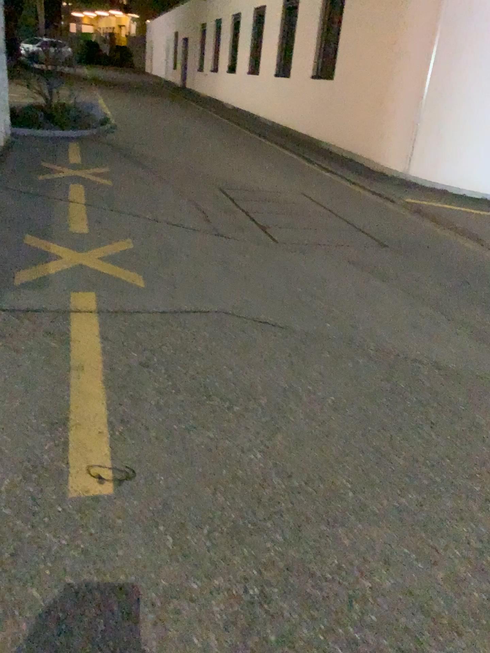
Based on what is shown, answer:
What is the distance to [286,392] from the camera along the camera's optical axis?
267cm

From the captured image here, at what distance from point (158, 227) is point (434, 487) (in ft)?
11.1

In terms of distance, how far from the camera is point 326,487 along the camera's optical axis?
81.8 inches

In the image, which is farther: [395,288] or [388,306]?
[395,288]

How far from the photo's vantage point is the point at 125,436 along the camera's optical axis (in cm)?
219

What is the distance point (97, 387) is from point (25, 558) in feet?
3.10

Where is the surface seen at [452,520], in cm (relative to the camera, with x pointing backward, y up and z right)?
(-201, -74, 77)

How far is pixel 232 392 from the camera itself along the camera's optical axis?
2.60 m

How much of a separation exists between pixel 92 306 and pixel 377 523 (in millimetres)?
2058

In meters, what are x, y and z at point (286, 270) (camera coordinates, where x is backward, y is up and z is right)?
(-4.28, 0.39, 0.33)

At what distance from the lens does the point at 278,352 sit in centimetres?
305

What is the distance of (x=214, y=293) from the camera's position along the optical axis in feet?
12.0

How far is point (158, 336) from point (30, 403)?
869 millimetres

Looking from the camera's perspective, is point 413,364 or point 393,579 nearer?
point 393,579

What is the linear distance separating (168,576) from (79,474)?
1.76 feet

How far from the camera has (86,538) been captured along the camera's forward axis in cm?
171

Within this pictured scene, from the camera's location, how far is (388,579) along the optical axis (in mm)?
1725

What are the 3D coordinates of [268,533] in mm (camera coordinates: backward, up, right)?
(-1828, -720, 81)

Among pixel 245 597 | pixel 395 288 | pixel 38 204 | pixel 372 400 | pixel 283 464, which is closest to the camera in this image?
pixel 245 597

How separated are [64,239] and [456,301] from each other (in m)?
3.10

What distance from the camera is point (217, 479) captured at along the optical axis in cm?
204

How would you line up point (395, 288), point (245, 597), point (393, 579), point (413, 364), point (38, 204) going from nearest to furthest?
point (245, 597) → point (393, 579) → point (413, 364) → point (395, 288) → point (38, 204)

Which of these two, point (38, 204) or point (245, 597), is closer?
point (245, 597)
